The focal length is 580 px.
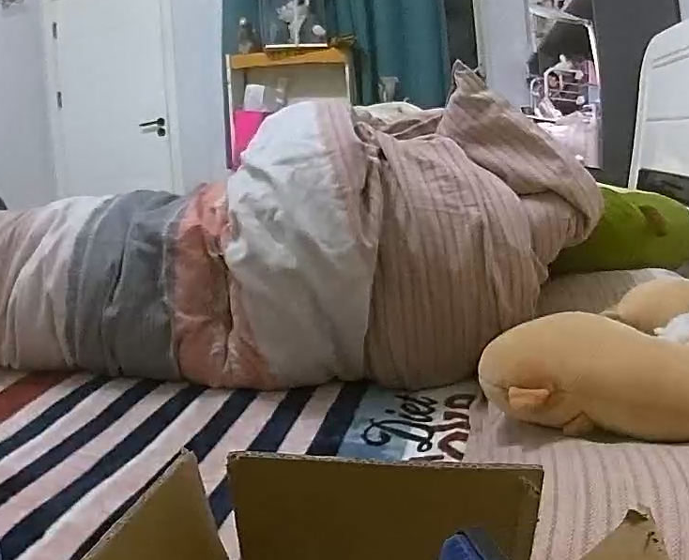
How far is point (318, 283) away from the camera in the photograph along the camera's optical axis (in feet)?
2.086

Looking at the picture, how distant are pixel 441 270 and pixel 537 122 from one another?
1.208m

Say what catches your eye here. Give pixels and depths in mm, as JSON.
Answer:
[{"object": "rolled duvet", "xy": [214, 283], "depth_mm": 708}, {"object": "tan plush toy", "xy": [646, 368], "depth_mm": 421}, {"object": "striped bed blanket", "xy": [25, 441], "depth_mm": 568}, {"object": "open cardboard box", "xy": [328, 555], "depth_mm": 229}, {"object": "green plush", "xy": [635, 230], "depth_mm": 772}]

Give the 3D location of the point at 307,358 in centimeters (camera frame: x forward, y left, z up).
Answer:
(69.3, 4.4, -9.5)

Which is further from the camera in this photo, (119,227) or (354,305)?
(119,227)

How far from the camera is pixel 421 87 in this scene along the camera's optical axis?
2849 mm

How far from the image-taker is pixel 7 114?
3.016m

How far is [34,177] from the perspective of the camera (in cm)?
328.2

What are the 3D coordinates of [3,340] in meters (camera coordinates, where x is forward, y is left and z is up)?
(0.705, 0.474, -0.074)

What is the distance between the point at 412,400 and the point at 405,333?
0.091 m

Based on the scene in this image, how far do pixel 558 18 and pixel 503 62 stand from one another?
1345mm

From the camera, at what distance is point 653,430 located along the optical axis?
15.95 inches

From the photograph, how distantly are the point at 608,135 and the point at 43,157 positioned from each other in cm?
330.8

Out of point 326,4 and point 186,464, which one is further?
point 326,4

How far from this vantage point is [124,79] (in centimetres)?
326.1

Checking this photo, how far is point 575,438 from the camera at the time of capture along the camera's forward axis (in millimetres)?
437

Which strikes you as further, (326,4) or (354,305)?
(326,4)

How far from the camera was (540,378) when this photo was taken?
447 mm
